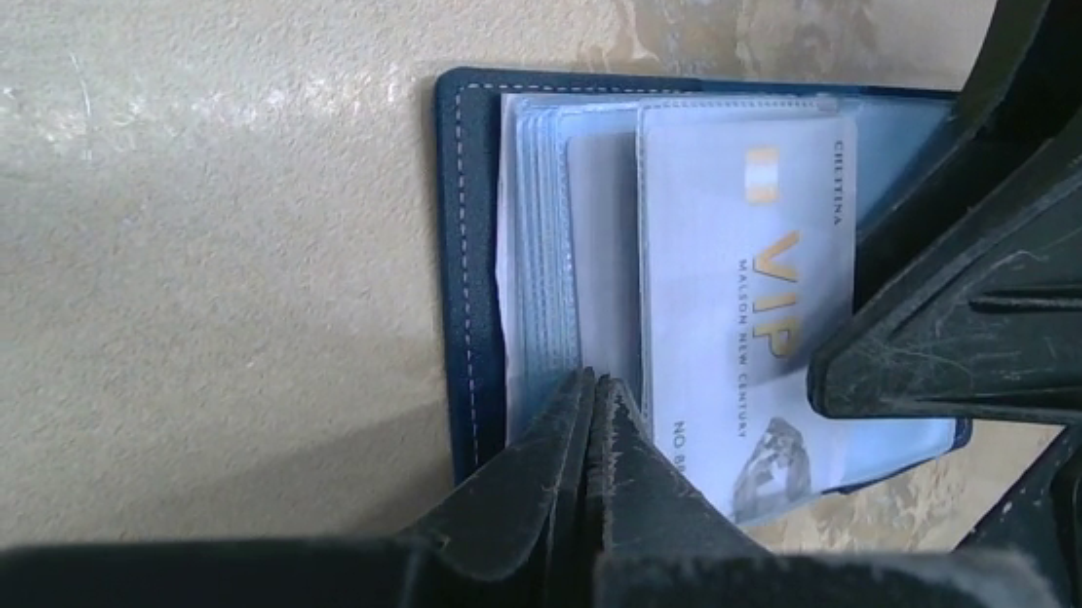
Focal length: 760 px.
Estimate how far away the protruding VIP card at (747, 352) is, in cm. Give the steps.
True size: about 8.7 cm
Opposite edges: (747, 110), (747, 521)
Size in the image = 521 - 110 = 411 px
Distance = focal length * true size / size in the image = 760 * 8.7 / 411 = 16.1 cm
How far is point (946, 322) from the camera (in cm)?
14.5
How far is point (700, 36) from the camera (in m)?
0.18
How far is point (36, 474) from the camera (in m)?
0.10
